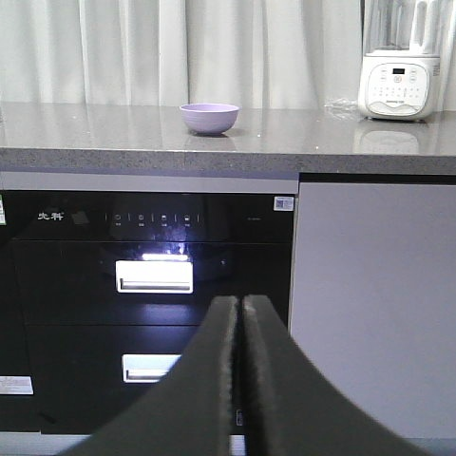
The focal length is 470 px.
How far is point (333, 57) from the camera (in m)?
1.470
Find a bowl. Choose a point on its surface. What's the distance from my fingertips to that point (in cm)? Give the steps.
Where the fingertips would meet: pixel (242, 331), depth ≈ 12.0 cm
Bowl: pixel (202, 118), depth ≈ 100.0 cm
Ahead = object depth - fingertip depth = 100.0 - 12.0 = 88.0 cm
Right of the fingertips ≈ -8.4 cm
Down from the fingertips ≈ -23.2 cm
Distance = sqrt(ahead^2 + right^2 + down^2) = sqrt(88.0^2 + (-8.4)^2 + (-23.2)^2) = 91.4 cm
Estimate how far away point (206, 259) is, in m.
1.002
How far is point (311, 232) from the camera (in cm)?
97.8
